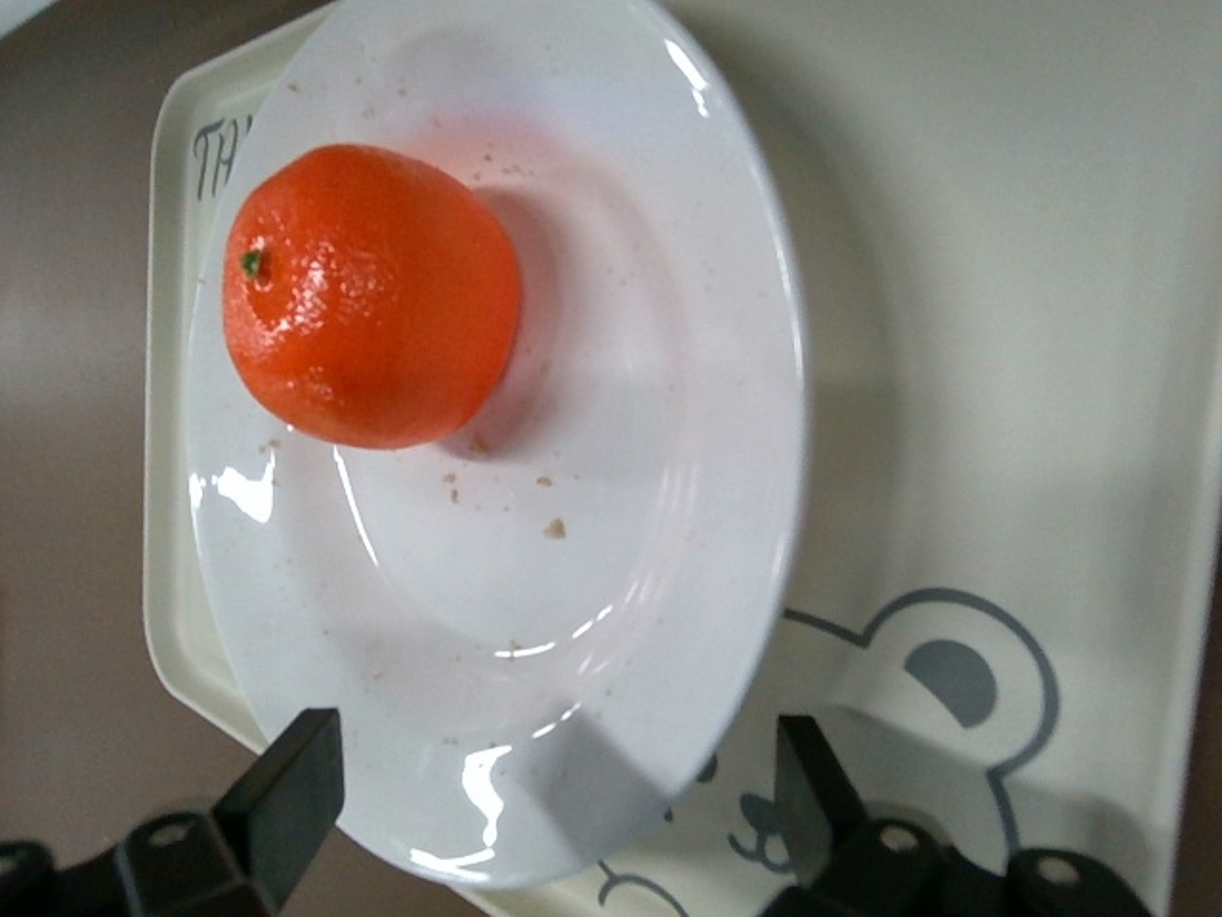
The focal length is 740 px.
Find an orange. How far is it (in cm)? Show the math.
Position in the image: (373, 295)
Edges: (223, 276), (520, 319)
Size in the image = sqrt((520 - 223)^2 + (319 - 276)^2) = 300 px
Actual size ≈ 7.0 cm
Distance = focal length * actual size / size in the image = 740 * 7.0 / 300 = 17.3 cm
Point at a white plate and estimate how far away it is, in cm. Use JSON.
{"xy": [650, 480], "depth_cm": 17.6}
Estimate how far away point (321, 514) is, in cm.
25.2
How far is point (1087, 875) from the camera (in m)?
0.09
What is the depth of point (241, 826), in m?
0.11
